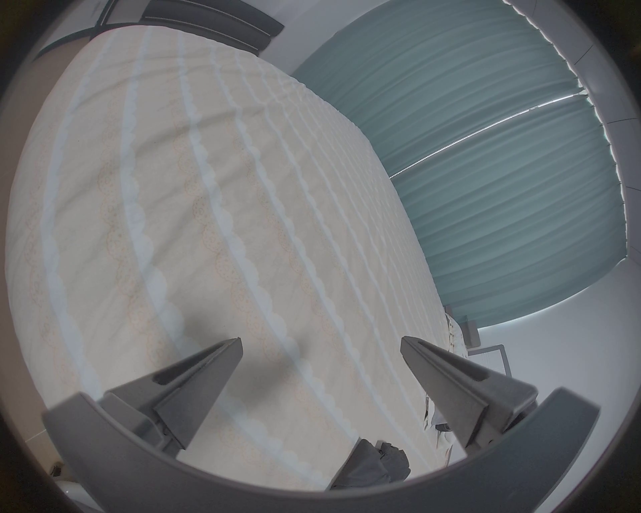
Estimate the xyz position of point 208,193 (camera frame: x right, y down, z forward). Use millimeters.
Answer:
(-108, -62, 146)

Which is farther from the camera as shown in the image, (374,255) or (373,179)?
(373,179)

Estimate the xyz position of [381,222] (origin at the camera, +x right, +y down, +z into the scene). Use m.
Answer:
(0.192, -0.106, 0.515)

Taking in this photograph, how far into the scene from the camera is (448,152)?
1.037 m

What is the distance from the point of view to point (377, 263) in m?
0.384

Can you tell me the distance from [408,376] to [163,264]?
1.650ft

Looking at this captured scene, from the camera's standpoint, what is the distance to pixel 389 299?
373 mm

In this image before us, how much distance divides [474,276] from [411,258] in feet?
3.702

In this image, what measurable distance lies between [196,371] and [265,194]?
0.195m

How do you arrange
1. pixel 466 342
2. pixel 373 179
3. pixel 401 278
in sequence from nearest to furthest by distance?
1. pixel 401 278
2. pixel 373 179
3. pixel 466 342

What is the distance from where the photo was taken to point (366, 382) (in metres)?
0.225

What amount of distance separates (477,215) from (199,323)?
171.7 centimetres

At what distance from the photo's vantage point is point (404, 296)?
463mm

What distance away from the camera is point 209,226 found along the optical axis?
139 mm

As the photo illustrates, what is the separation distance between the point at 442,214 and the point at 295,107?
54.82 inches

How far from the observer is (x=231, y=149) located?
0.181 m

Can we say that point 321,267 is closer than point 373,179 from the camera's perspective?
Yes

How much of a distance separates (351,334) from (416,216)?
1.460 m

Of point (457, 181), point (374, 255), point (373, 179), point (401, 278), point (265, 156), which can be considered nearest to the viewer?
point (265, 156)

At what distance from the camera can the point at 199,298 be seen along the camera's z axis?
115 millimetres

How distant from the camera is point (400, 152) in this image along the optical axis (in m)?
1.246

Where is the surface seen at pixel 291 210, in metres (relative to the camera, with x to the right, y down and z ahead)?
(-0.038, -0.062, 0.228)

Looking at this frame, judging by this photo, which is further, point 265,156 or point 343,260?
point 343,260
